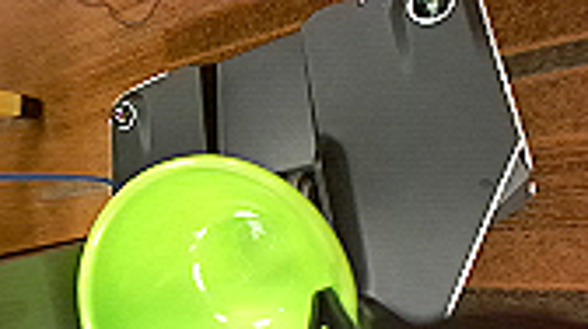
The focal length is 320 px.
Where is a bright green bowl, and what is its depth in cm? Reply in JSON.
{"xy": [211, 250], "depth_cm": 16.0}
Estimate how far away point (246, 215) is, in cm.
15.6
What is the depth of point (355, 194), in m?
0.397
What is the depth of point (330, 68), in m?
0.442
